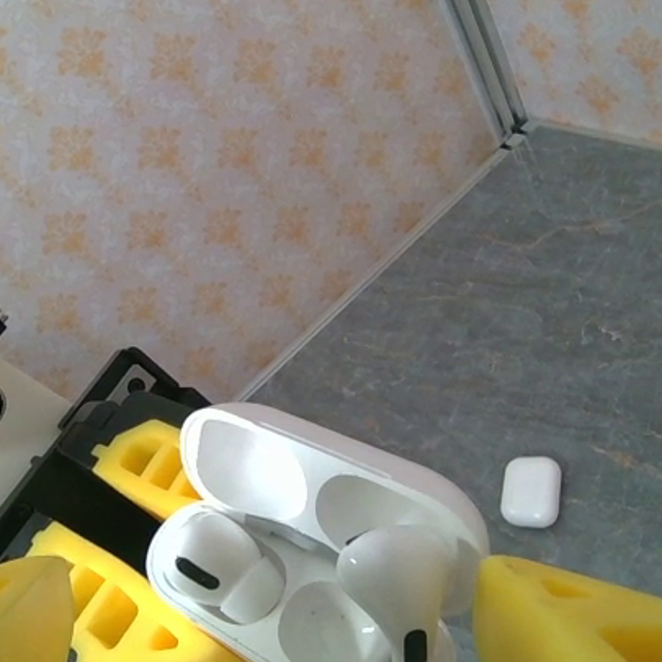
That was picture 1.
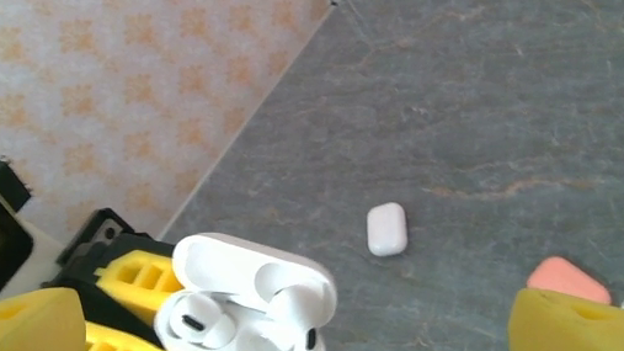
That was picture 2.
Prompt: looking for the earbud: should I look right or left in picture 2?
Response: left

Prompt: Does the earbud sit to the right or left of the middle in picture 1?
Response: left

